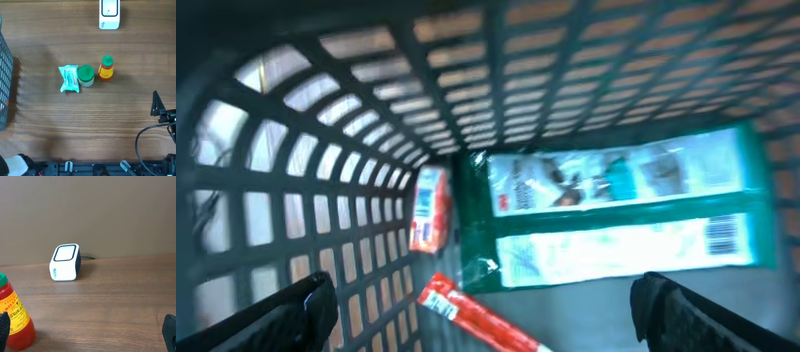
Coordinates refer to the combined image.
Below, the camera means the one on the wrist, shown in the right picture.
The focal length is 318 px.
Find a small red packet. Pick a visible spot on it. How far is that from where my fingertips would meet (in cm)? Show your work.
Where the fingertips would meet: pixel (485, 289), depth: about 9.5 cm
Small red packet: pixel (428, 207), depth: about 27.1 cm
Ahead = object depth - fingertip depth = 27.1 - 9.5 = 17.6 cm
Right of the fingertips: about -5.0 cm
Down from the fingertips: about -0.7 cm
Total distance = sqrt(ahead^2 + right^2 + down^2) = sqrt(17.6^2 + (-5.0)^2 + (-0.7)^2) = 18.3 cm
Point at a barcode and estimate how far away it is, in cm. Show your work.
Pixel: (724, 238)
Edge pixels: (721, 216), (722, 254)
Size in the image = sqrt((722 - 721)^2 + (254 - 216)^2) = 38 px
Real size: about 3.6 cm
Depth = focal length * real size / size in the image = 318 * 3.6 / 38 = 30.1 cm
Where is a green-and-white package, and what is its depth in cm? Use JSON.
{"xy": [616, 220], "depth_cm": 31.3}
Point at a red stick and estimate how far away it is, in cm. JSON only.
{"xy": [479, 315], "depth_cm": 31.0}
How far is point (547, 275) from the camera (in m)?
0.315
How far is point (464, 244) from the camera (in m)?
0.322
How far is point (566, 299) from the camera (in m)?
0.313
